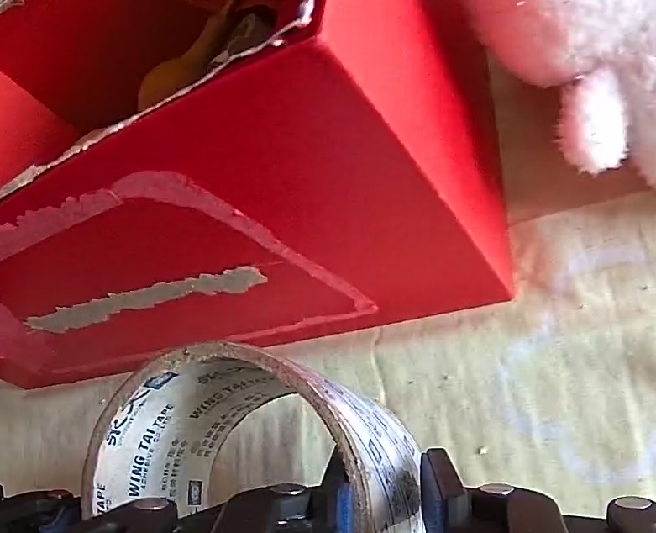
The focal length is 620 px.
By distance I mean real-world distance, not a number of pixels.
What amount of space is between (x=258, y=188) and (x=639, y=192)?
0.132 m

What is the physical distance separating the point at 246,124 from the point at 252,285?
7.7 cm

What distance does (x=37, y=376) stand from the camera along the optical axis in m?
0.315

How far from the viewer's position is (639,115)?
6.55 inches

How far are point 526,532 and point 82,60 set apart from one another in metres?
0.373

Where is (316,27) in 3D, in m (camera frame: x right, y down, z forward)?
(-0.003, -0.046, 0.115)

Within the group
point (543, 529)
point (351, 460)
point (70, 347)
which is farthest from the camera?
point (70, 347)

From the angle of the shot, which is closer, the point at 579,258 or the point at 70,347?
the point at 579,258

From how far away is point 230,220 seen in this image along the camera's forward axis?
170 mm

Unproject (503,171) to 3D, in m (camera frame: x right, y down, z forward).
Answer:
(0.067, -0.037, 0.232)

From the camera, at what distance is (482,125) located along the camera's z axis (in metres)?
0.218

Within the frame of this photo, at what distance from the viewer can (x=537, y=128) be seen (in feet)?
0.763

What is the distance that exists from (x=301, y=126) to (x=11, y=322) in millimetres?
178

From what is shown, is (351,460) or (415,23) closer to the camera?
(351,460)

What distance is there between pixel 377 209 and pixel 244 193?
0.114ft

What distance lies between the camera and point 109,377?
302mm

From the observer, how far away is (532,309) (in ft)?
0.660

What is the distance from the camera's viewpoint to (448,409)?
202mm

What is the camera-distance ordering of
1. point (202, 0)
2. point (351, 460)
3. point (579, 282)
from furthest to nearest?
point (202, 0), point (579, 282), point (351, 460)

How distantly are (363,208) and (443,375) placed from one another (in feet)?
0.246

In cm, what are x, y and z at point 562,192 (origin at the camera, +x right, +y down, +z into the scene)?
(8.4, -2.8, 21.5)

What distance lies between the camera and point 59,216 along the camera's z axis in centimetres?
16.9

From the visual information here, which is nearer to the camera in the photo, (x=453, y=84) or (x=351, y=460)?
(x=351, y=460)
